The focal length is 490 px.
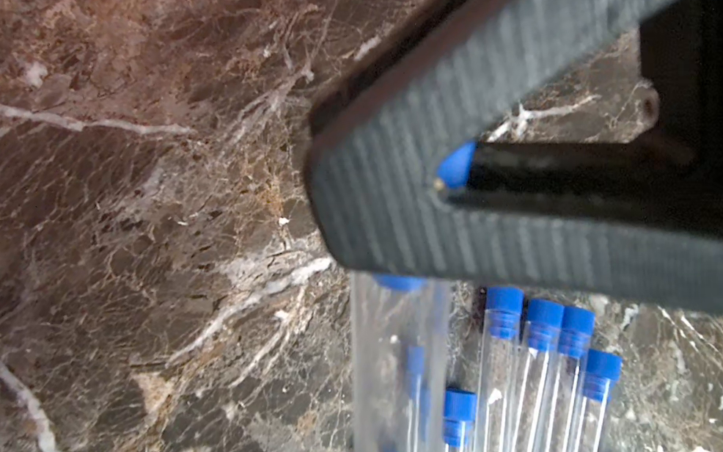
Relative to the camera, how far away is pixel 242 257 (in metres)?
0.20

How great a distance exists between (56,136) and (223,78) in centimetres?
6.7

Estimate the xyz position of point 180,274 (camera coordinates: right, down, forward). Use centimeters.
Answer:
(-7.1, 1.8, 19.9)

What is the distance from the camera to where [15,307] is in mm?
188

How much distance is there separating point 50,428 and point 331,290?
4.40 inches

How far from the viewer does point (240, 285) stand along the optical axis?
203 millimetres

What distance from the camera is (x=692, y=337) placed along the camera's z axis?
23.4 centimetres

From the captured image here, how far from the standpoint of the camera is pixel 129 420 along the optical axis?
0.617 feet

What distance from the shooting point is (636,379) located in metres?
0.23

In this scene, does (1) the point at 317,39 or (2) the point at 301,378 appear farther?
(1) the point at 317,39

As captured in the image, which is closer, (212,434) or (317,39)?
(212,434)

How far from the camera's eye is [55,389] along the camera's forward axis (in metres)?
0.19

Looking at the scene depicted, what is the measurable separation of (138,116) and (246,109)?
4.2 centimetres

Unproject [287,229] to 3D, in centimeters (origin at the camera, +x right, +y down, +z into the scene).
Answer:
(-3.1, 0.1, 20.9)

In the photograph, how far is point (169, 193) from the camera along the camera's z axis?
8.01 inches

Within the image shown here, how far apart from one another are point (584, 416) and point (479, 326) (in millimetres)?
61
